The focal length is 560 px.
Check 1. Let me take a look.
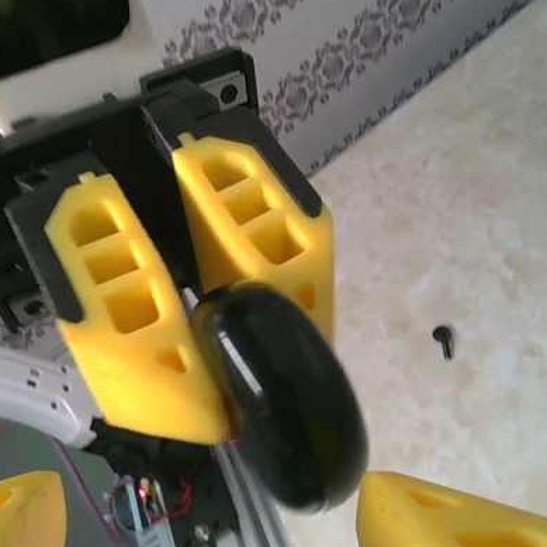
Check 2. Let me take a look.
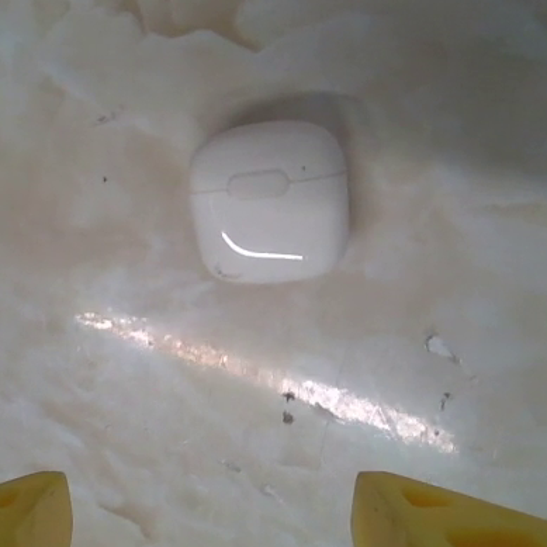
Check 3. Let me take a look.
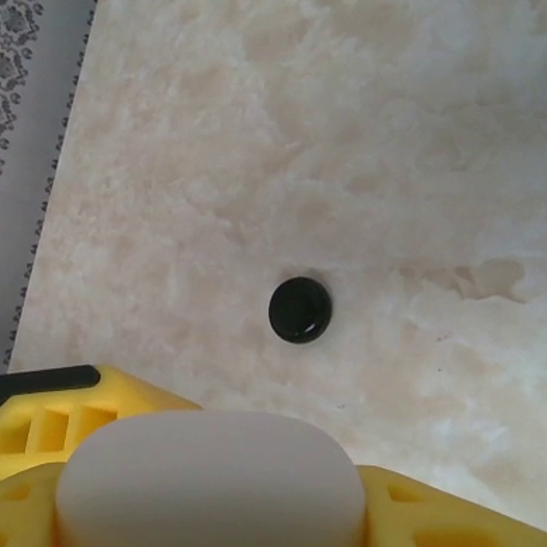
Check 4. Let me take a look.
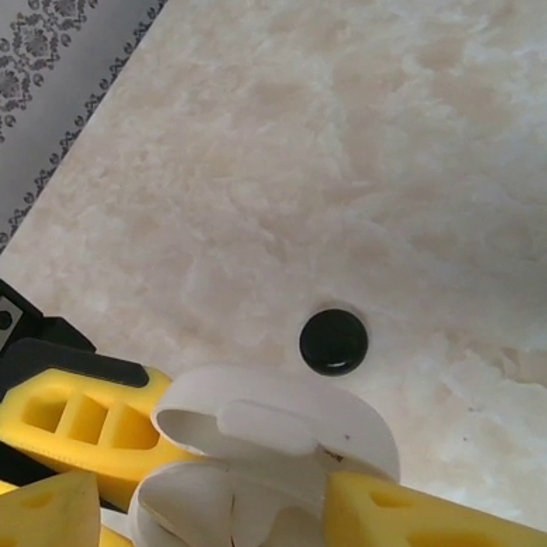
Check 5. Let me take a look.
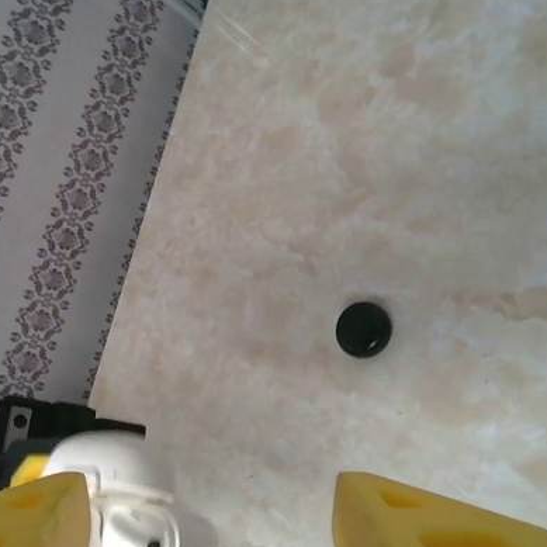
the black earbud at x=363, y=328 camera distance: 467 millimeters.
